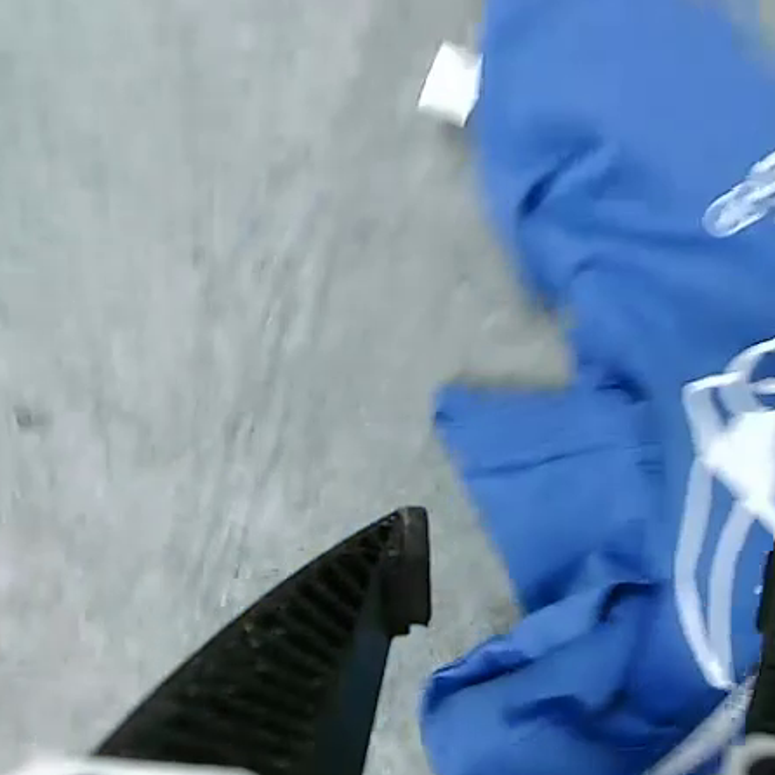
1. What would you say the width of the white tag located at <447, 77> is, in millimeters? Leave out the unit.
17
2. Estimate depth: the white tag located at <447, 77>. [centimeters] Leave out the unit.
26.1
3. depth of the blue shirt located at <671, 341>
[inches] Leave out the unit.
9.4
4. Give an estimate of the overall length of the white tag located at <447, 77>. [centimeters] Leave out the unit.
2.5
